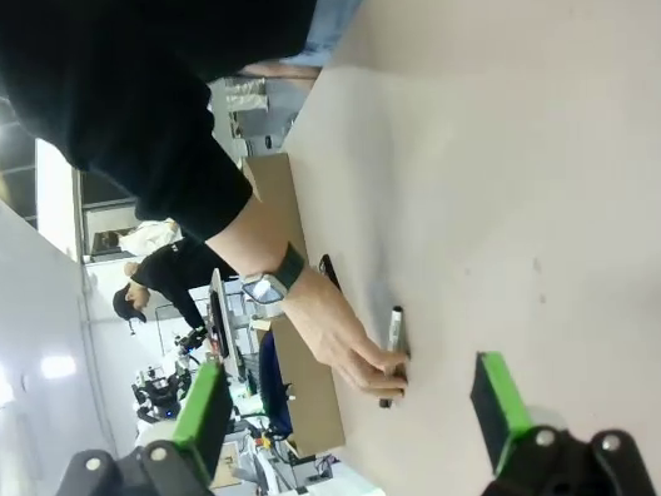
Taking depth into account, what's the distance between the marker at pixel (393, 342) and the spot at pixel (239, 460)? Approximately 303.9 cm
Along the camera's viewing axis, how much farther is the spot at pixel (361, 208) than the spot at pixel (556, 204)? Approximately 27.8 cm
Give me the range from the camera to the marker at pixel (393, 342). Approximately 49.5 cm
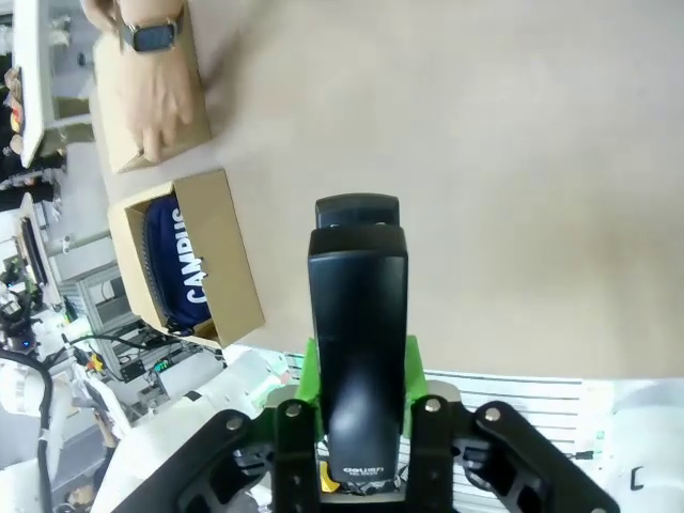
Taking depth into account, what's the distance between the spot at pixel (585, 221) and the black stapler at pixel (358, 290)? Approximately 27.5 cm
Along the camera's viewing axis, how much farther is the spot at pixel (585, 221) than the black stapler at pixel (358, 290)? Approximately 18.0 cm
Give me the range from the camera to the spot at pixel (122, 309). Approximately 212.7 cm
